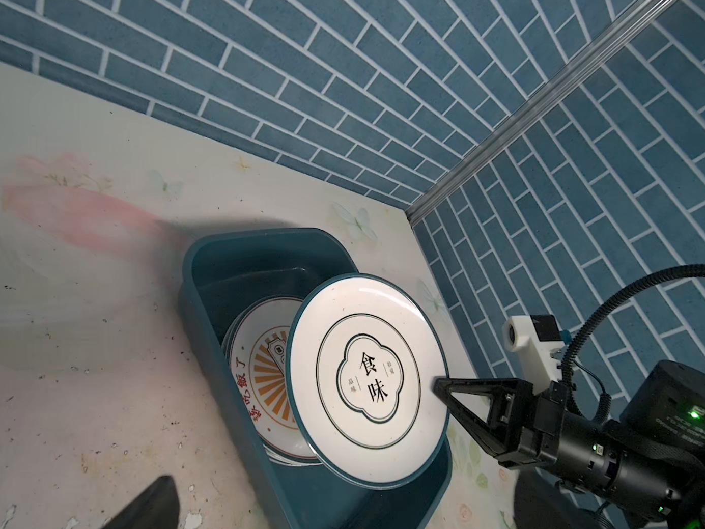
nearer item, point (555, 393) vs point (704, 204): Point (555, 393).
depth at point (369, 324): 334 millimeters.
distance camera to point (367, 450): 282 millimeters.
